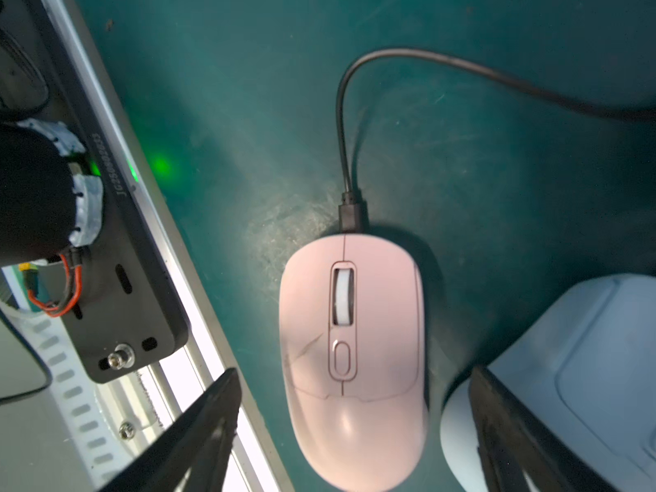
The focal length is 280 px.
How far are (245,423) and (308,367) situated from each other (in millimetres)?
79

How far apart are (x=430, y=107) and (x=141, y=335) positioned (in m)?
0.174

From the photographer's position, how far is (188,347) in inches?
6.28

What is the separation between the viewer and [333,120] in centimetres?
12.1

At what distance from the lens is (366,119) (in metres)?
0.117

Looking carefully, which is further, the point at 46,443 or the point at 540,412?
the point at 46,443

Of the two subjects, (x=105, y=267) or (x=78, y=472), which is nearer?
(x=105, y=267)

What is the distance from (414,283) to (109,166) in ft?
0.520

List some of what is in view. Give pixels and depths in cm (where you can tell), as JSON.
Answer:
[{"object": "black cable", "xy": [340, 127]}, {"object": "green table", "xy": [509, 171], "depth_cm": 10.4}, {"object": "pale blue mouse", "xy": [615, 362], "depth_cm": 8.3}, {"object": "pink mouse", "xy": [353, 362], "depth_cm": 9.9}]

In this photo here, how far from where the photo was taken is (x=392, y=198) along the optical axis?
11.9 centimetres

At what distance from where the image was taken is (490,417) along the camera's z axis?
79 millimetres

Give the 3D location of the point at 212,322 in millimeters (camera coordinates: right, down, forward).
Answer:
(-60, 38, 153)

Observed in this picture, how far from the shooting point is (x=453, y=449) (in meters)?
0.106

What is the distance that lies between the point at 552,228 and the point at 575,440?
6.8 cm

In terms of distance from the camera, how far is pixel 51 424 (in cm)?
19.7

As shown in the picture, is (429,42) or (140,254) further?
(140,254)

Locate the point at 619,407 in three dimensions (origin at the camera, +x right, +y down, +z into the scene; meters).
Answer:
(0.091, 0.047, 0.081)

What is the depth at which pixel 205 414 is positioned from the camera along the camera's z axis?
0.267 ft
